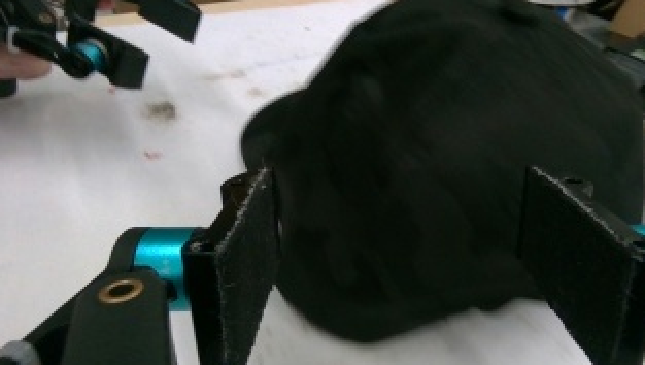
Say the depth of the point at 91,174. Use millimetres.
278mm
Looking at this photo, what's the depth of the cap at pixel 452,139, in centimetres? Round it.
15cm
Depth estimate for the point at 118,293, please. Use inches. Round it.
3in
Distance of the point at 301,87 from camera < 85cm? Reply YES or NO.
YES
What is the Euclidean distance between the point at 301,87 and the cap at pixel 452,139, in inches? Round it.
10in
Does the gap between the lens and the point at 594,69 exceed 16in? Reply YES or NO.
NO
